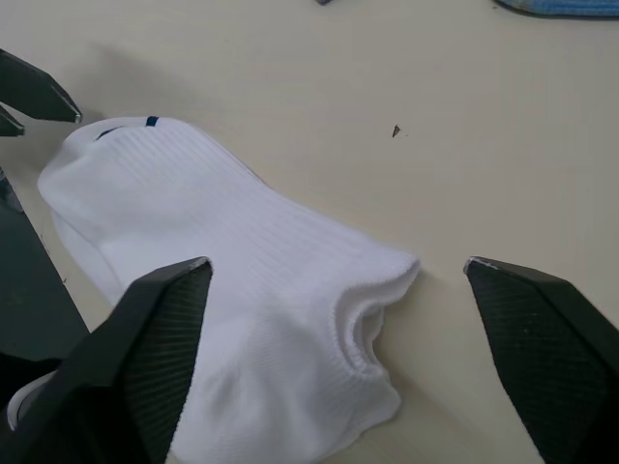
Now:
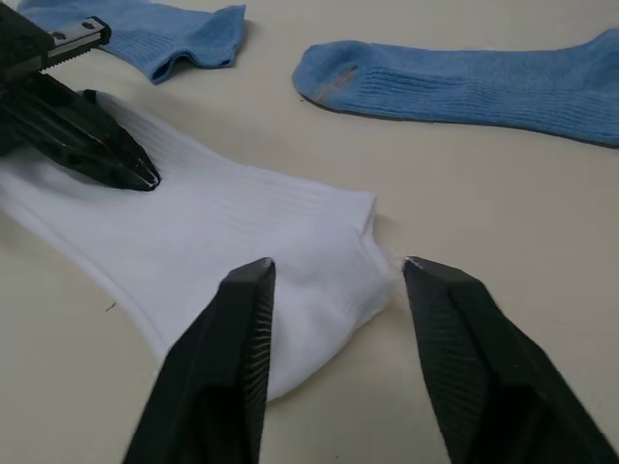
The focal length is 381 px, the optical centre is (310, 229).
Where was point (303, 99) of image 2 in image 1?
[497, 5]
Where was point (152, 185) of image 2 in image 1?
moved
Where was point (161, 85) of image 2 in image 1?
[327, 5]
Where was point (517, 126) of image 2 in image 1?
out of view
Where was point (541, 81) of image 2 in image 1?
out of view
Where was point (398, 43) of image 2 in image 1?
out of view
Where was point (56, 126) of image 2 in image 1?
moved
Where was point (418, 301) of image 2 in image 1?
on the gripper
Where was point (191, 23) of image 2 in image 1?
out of view
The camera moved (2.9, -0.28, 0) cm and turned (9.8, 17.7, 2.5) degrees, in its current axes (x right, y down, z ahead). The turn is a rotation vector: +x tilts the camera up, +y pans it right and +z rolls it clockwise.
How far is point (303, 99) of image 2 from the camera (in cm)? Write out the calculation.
Same point in image 1: (497, 5)
Lens distortion: small
With the camera's turn undone = (497, 5) rotated by (-9.8, -17.7, -2.5) degrees = (351, 96)
Parallax in x = 351 − 303 = 48 px
Pixels from centre = 351 − 310 = 41 px
Depth = (focal length × move right − pixels from centre × move ahead) / parallax = (381 × 2.9 − 41 × 0) / 48 = (1104.9 − 0) / 48 = 1104.9 / 48 = 23.0 cm
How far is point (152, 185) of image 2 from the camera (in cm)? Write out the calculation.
Same point in image 1: it moved, so can't triangulate
Estimated depth ≈ 18.3 cm
